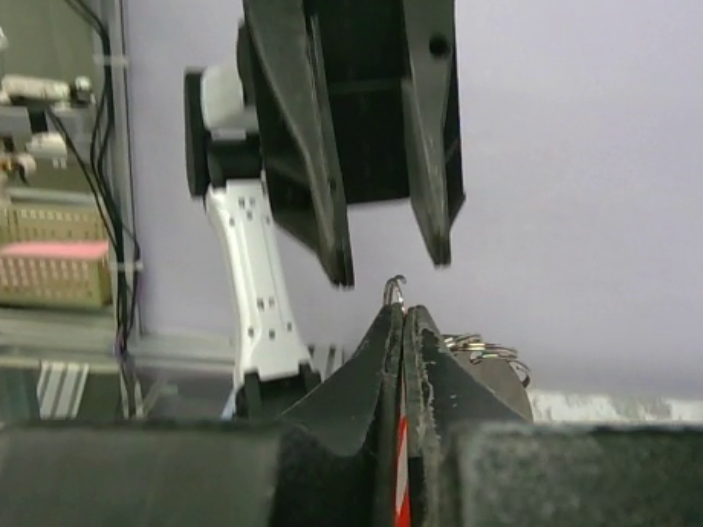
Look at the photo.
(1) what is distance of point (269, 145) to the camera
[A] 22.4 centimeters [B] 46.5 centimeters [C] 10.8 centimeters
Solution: [A] 22.4 centimeters
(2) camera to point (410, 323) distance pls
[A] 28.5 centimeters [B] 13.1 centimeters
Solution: [B] 13.1 centimeters
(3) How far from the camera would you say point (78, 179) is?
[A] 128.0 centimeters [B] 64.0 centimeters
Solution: [A] 128.0 centimeters
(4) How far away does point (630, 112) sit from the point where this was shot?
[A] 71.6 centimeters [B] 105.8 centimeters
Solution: [A] 71.6 centimeters
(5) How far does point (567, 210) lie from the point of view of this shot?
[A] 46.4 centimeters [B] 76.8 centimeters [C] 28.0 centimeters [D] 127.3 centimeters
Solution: [B] 76.8 centimeters
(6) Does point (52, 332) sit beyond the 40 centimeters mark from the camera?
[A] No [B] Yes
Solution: [B] Yes
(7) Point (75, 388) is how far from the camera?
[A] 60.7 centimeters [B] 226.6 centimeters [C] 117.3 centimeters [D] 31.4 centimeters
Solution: [C] 117.3 centimeters
